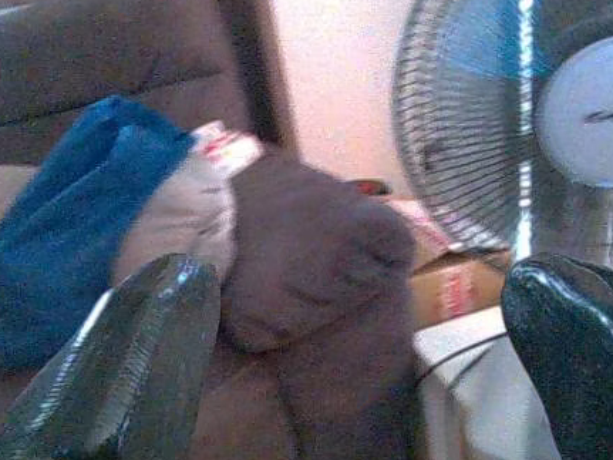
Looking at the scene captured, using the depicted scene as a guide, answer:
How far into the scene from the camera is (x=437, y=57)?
19.20 inches

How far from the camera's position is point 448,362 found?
0.831 m

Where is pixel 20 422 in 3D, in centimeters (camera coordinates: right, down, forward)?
(-3.1, 2.1, 6.2)

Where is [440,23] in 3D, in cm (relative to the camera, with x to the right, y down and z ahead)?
(11.1, -17.2, 47.8)

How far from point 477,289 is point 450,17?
0.570 meters

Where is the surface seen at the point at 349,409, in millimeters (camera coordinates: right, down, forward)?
(63, 267, 850)

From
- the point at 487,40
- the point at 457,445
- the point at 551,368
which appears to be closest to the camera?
the point at 551,368

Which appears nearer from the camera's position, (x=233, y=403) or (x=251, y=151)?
(x=233, y=403)

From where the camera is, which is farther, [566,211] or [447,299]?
[447,299]

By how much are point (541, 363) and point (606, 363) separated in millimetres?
21

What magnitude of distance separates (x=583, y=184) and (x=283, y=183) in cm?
58.0

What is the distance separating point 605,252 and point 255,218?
20.05 inches

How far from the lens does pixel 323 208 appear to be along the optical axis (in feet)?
2.732

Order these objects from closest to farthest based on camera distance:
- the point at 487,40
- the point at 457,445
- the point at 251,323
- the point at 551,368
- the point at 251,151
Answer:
the point at 551,368 → the point at 487,40 → the point at 251,323 → the point at 457,445 → the point at 251,151

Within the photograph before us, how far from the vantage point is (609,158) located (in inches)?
15.89

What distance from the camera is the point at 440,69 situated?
1.609 ft

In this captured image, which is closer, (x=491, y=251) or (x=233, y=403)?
(x=491, y=251)

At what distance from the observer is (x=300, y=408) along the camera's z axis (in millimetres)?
825

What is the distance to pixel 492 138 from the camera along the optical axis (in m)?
0.480

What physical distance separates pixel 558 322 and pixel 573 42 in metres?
0.424

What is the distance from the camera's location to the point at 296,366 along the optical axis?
80.5cm

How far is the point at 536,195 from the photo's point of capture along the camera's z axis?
1.542ft

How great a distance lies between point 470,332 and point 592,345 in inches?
33.46
